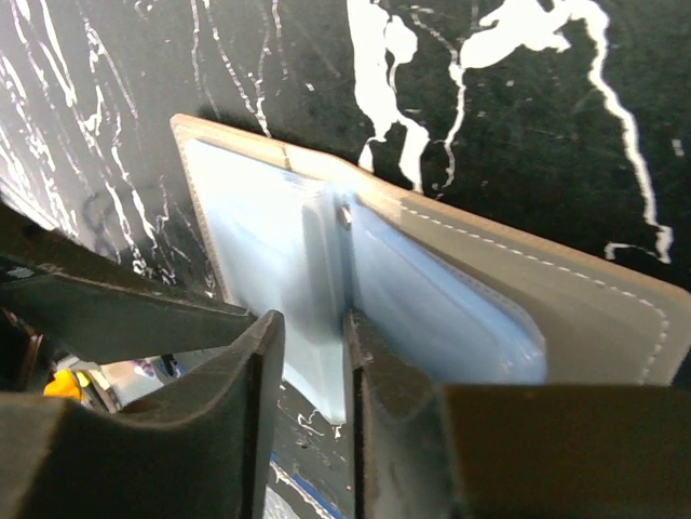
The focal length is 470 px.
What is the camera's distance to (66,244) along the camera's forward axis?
0.151 meters

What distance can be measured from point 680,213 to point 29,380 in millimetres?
201

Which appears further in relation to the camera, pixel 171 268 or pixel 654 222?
pixel 171 268

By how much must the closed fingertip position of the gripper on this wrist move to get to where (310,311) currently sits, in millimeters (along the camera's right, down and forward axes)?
(-1, -1, 10)

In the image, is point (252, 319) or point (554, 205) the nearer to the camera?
point (554, 205)

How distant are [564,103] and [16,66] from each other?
0.324m

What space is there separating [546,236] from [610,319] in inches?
0.79

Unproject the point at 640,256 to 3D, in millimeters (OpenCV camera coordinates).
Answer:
(53, 0, 84)

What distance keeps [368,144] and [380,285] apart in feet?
0.133

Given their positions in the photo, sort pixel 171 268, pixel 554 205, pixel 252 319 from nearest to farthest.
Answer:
pixel 554 205, pixel 252 319, pixel 171 268

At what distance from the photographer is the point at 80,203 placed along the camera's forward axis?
329mm

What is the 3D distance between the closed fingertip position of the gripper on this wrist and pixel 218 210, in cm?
6.0

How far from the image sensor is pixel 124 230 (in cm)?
28.6

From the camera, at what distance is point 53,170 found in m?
0.336

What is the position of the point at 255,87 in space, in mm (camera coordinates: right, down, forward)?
(-26, -50, 134)

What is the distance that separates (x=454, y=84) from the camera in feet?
0.305

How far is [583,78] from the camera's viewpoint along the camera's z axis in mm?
77

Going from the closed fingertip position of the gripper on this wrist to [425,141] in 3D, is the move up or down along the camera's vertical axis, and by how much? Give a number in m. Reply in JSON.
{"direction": "up", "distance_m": 0.045}

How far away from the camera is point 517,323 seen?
4.21 inches

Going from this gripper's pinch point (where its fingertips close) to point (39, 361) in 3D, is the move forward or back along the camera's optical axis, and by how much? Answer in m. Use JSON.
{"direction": "forward", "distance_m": 0.028}

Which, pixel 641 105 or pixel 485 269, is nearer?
pixel 641 105

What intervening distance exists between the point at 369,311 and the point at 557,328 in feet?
0.190

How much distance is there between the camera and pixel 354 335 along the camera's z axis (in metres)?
0.117

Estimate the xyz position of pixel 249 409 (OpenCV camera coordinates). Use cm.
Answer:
(-1.8, 2.9, 9.0)

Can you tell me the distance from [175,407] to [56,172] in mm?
333

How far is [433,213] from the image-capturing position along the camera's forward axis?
0.360 feet

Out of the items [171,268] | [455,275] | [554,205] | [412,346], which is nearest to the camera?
[554,205]
